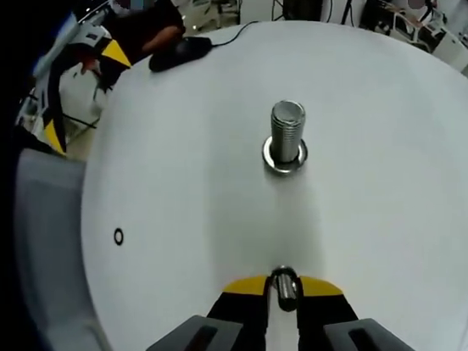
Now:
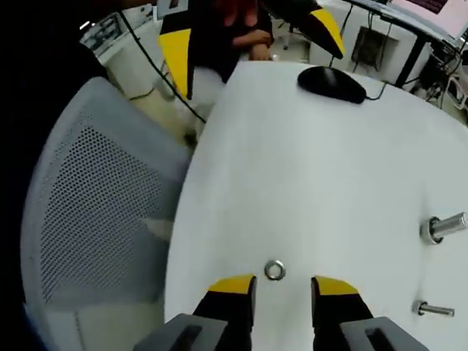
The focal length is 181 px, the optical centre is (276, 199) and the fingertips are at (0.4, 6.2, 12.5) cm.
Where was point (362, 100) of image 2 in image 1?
[209, 51]
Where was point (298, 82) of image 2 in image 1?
[150, 68]
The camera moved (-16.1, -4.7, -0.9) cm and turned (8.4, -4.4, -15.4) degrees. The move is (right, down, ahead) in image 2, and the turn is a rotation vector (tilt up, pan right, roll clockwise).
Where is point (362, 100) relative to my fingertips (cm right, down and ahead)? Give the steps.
Match in image 1: (209, 51)
Lens distortion: too large to triangulate
Depth by eye ≈ 22.3 cm
Right of the camera ≈ 13.2 cm
Down from the camera ≈ -15.2 cm
From the fingertips = (right, down, depth) − fingertips = (13.2, -15.2, 22.3) − (0.4, 6.2, 12.5) = (12.8, -21.4, 9.8) cm
Would the fingertips close on that exact spot? no
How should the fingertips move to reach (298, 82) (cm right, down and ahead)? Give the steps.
Match in image 1: (150, 68)
Lens distortion: too large to triangulate
Depth by eye ≈ 23.1 cm
Right of the camera ≈ 3.5 cm
Down from the camera ≈ -17.8 cm
From the fingertips = (right, down, depth) − fingertips = (3.5, -17.8, 23.1) − (0.4, 6.2, 12.5) = (3.1, -24.0, 10.6) cm
Would the fingertips close on that exact spot? no
